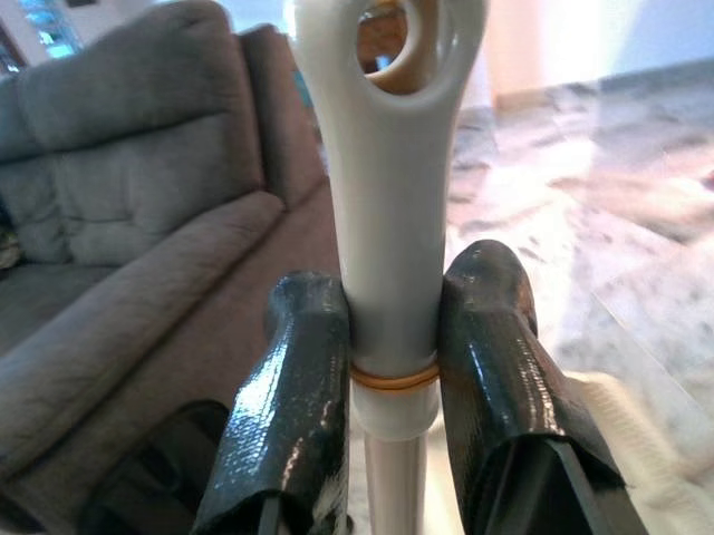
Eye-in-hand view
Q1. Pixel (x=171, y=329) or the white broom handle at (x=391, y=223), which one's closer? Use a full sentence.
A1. When the white broom handle at (x=391, y=223) and pixel (x=171, y=329) are compared by distance to the camera, the closer is the white broom handle at (x=391, y=223).

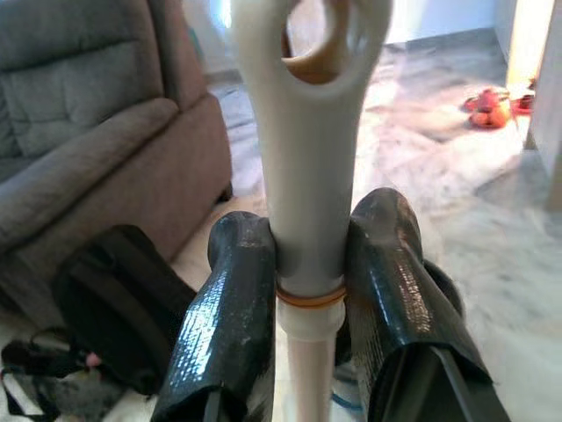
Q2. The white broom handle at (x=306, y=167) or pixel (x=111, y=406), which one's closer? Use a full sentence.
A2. When pixel (x=111, y=406) and the white broom handle at (x=306, y=167) are compared by distance to the camera, the closer is the white broom handle at (x=306, y=167).

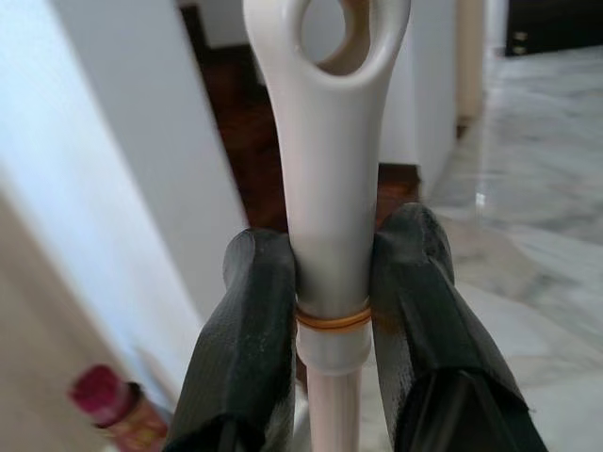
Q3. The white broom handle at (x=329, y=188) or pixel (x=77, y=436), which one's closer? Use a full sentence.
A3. When pixel (x=77, y=436) and the white broom handle at (x=329, y=188) are compared by distance to the camera, the closer is the white broom handle at (x=329, y=188).

